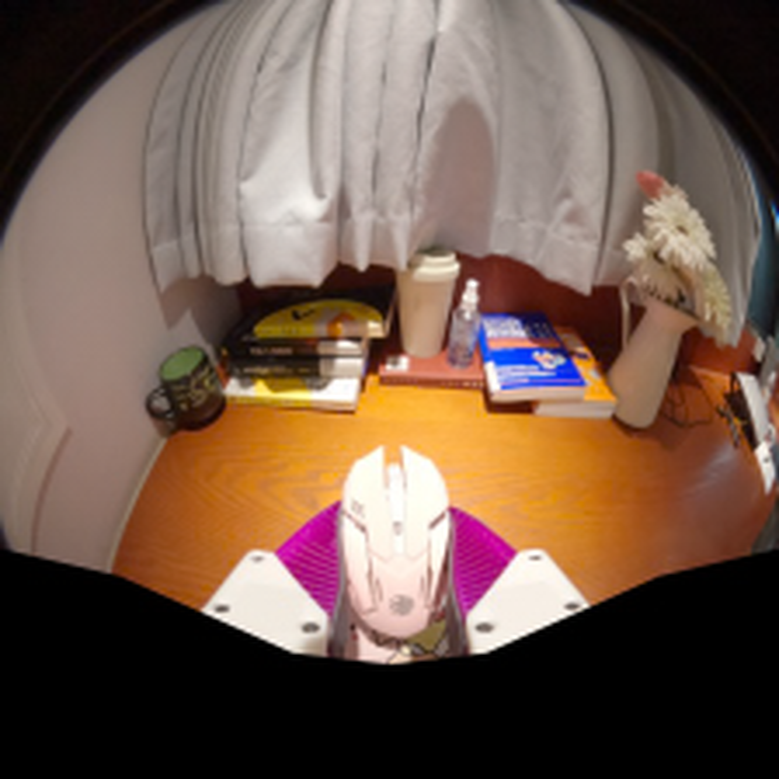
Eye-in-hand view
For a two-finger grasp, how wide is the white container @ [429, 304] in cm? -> 7 cm
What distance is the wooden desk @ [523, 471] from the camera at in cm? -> 34 cm
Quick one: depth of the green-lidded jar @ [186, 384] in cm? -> 34 cm
